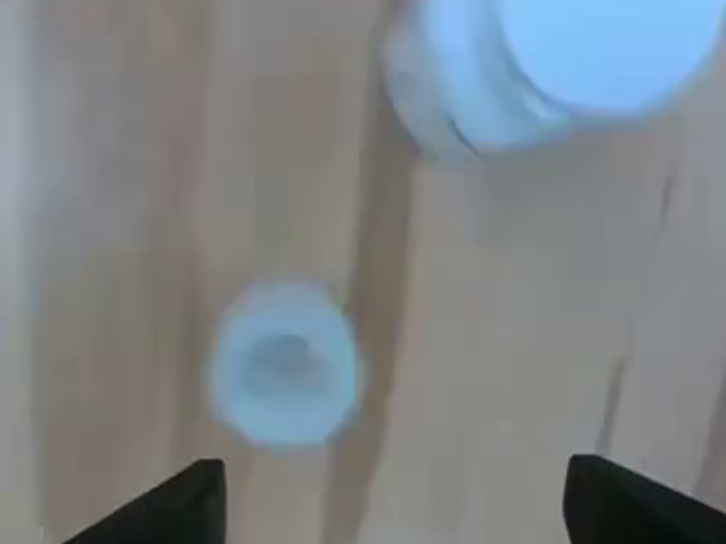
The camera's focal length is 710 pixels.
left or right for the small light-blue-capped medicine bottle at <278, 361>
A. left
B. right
A.
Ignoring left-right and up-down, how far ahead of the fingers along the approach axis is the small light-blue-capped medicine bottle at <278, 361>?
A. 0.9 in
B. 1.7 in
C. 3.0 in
B.
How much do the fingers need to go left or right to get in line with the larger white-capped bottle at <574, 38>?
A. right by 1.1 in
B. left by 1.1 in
A.
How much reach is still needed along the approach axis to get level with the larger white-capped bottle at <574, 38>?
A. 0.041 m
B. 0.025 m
B.
